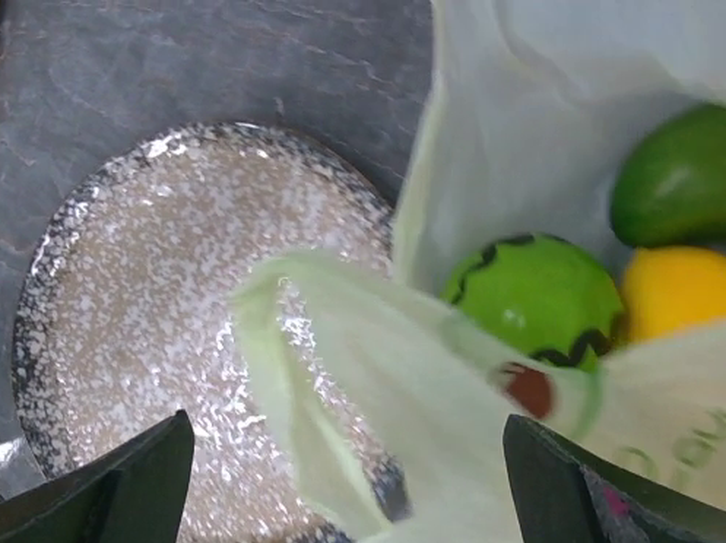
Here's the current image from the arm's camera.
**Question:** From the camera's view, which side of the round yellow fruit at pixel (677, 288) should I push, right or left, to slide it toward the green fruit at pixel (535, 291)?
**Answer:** Right.

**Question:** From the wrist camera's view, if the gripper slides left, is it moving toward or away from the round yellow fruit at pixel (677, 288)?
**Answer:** Away from.

